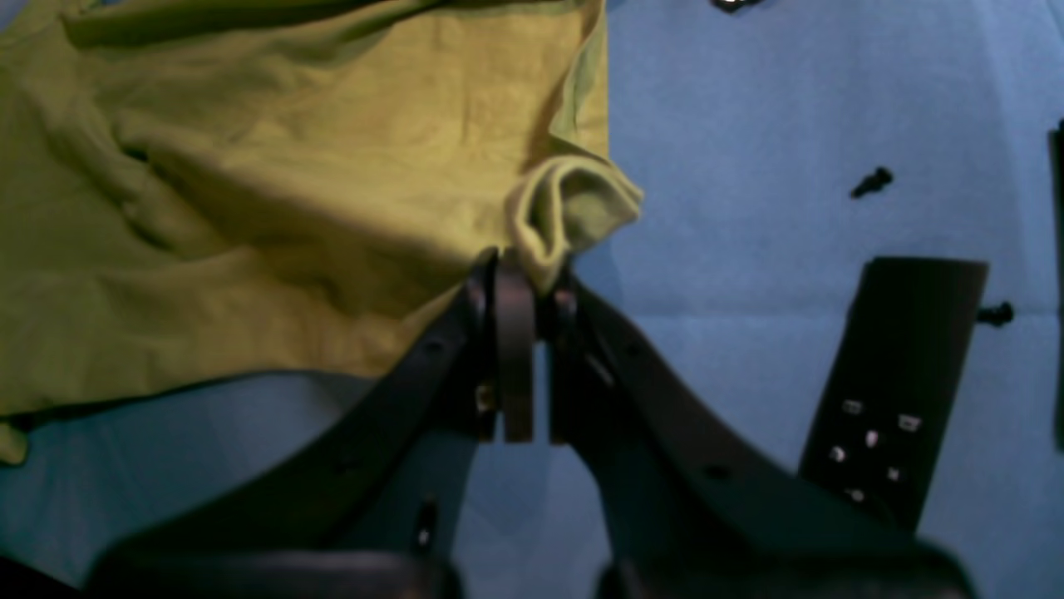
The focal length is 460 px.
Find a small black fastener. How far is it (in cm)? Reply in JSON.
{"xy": [999, 314], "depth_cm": 19.4}
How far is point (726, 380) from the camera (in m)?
0.209
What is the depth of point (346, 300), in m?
0.209
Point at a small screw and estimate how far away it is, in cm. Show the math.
Position in the image: (881, 177)
Opposite edges: (855, 198), (889, 171)
Apparent span = sqrt((889 - 855)**2 + (198 - 171)**2) = 43 px
Physical span ~ 2.0 cm
Distance from the camera = focal length * physical span / apparent span = 460 * 2.0 / 43 = 21.4 cm
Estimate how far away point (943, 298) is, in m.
0.185
